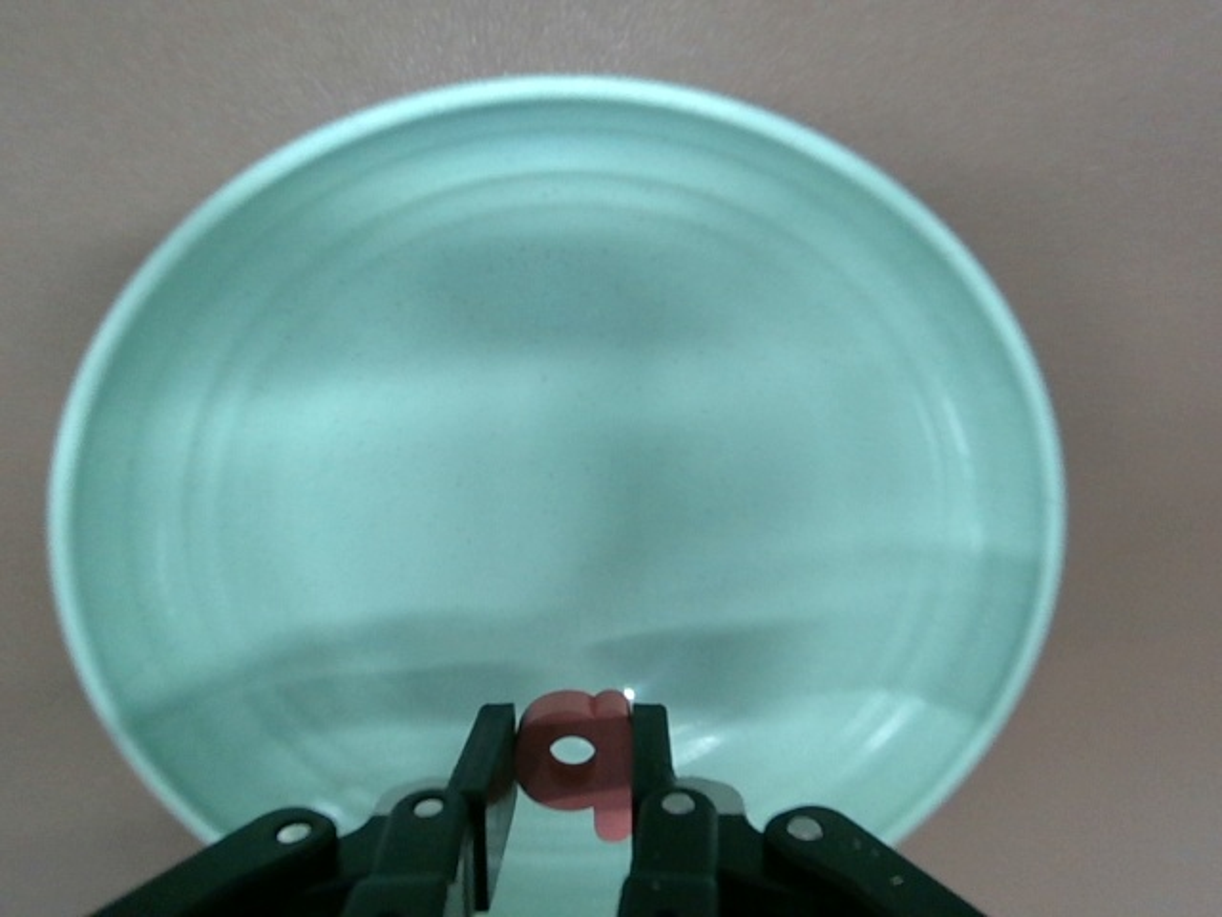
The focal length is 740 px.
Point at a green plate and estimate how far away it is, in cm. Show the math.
Location: (287, 381)
Opposite edges: (54, 455), (1061, 464)
Size in the image = sqrt((1061 - 54)^2 + (464 - 455)^2) = 1007 px
Real size ≈ 18.3 cm
Depth = focal length * real size / size in the image = 740 * 18.3 / 1007 = 13.4 cm
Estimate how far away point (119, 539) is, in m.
0.139
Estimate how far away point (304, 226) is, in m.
0.125
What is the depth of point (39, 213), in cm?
13.5
